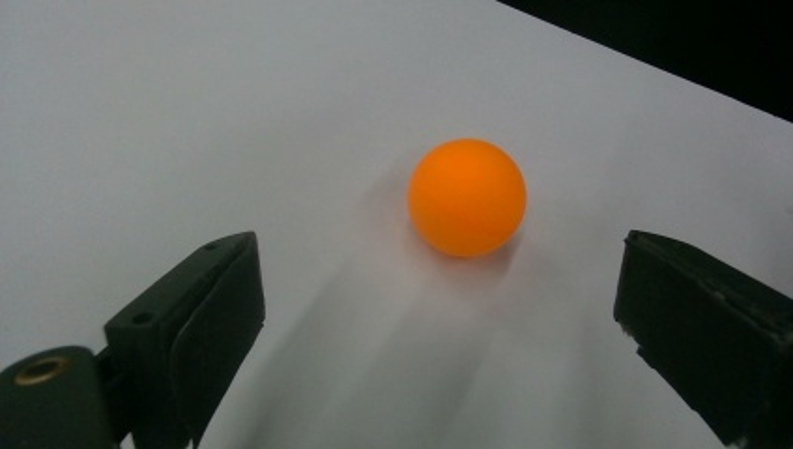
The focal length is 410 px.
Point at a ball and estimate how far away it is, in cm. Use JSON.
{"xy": [468, 197], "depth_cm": 12.4}
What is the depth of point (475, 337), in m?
0.131
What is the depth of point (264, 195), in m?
0.152
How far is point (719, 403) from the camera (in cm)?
6.0
